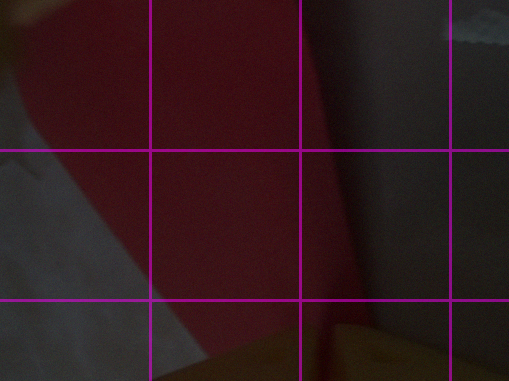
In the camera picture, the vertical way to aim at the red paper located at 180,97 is up.
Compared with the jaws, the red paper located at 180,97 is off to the left.
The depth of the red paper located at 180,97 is 102mm.
